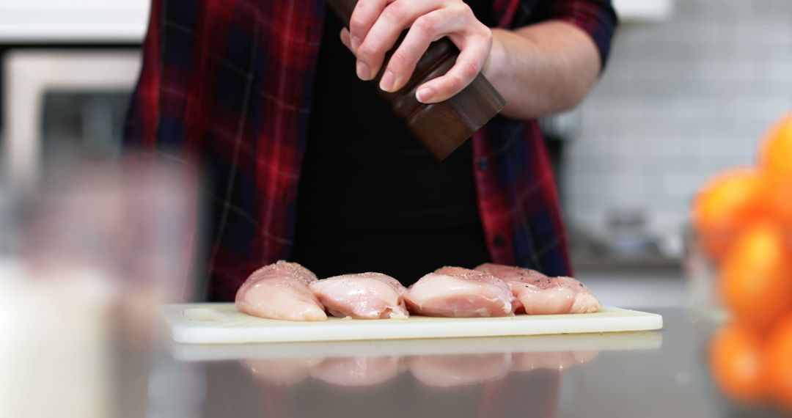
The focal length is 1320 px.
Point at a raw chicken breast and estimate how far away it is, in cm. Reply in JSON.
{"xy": [544, 292], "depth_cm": 123.1}
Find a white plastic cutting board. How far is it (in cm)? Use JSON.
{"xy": [413, 327], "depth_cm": 113.4}
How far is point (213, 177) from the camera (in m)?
1.622
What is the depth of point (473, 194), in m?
1.637
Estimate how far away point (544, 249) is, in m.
1.690
